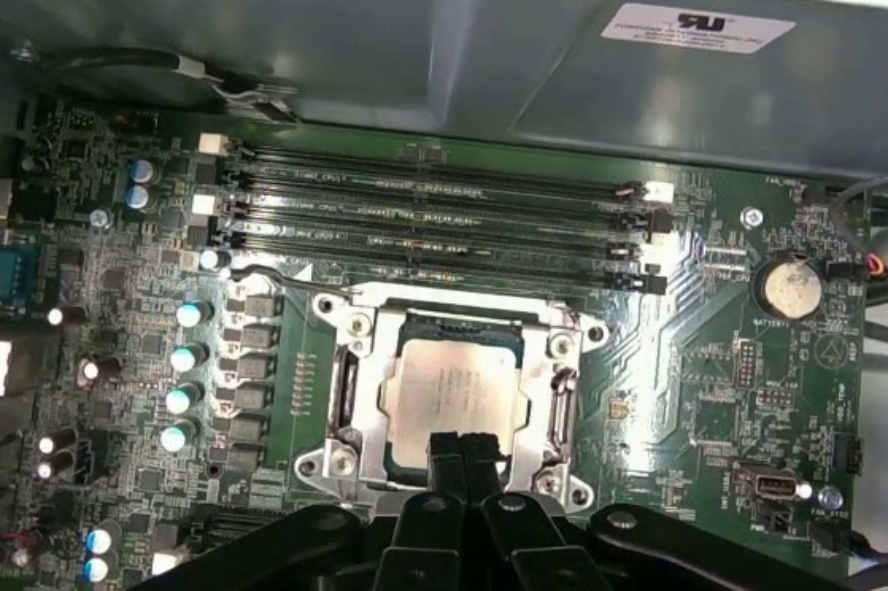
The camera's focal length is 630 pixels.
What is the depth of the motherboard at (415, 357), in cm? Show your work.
Real size ≈ 28.3 cm
Edge pixels: (13, 345), (860, 372)
Size in the image = √((860 - 13)² + (372 - 345)²) = 847 px
Distance from the camera = focal length × real size / size in the image = 630 × 28.3 / 847 = 21.0 cm
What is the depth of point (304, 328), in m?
0.218
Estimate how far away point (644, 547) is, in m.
0.101
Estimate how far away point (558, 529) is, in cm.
11.2
